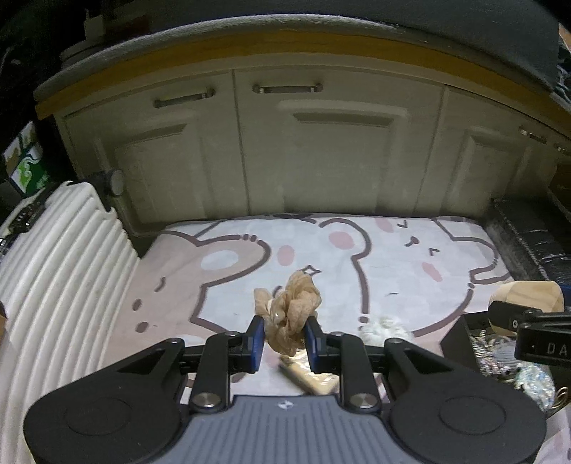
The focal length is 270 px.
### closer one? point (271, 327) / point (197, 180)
When point (271, 327) and point (197, 180) are compared by distance to the camera, the closer is point (271, 327).

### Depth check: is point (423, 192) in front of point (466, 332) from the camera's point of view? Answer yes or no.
No

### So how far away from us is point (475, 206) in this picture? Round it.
Measured from the camera, point (475, 206) is 48 centimetres away.

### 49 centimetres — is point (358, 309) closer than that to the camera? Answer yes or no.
Yes

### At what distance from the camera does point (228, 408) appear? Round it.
Point (228, 408) sits 6 centimetres from the camera.

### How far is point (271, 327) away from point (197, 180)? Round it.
Measured in 3D, the distance from point (271, 327) to point (197, 180) is 38 centimetres.

